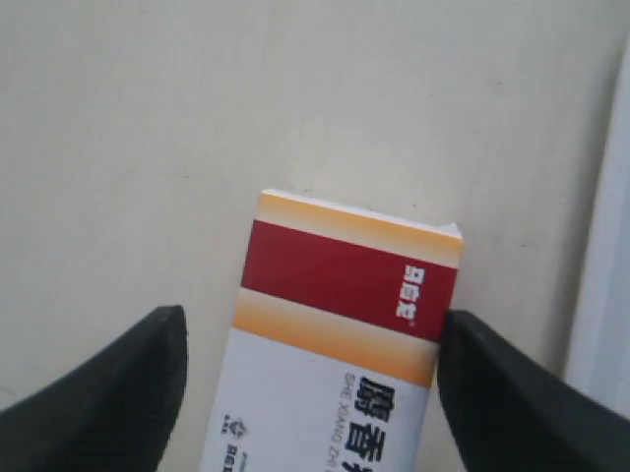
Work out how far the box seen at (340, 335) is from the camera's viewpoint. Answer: About 13.3 cm.
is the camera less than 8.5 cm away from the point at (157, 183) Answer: Nope.
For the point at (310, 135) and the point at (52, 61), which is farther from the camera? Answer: The point at (52, 61).
